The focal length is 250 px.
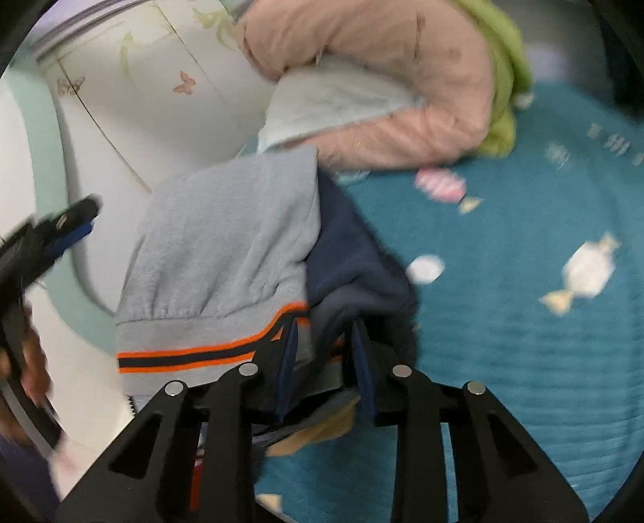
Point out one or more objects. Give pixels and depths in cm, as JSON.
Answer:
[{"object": "sweatshirt", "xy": [230, 250], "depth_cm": 21.8}]

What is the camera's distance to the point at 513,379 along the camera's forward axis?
0.548 ft

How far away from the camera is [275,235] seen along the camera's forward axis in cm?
22.5

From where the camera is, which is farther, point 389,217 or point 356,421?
point 389,217

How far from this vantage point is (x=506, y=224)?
0.901 ft

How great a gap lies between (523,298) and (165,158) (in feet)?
2.83

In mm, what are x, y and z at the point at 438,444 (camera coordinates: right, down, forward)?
(30, 47, 45)

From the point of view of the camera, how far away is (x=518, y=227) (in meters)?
0.26

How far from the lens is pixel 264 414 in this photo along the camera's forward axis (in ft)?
0.21

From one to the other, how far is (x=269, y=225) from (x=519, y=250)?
1.001 ft

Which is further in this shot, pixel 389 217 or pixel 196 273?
pixel 389 217

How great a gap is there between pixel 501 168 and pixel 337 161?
31.8cm

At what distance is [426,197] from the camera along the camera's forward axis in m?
0.37

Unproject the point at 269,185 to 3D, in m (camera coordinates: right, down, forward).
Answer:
(-0.055, -0.081, 0.246)

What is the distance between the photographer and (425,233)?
32.8cm

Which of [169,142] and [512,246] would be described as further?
[169,142]

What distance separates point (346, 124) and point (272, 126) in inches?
6.27

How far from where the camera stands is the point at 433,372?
21.3 cm
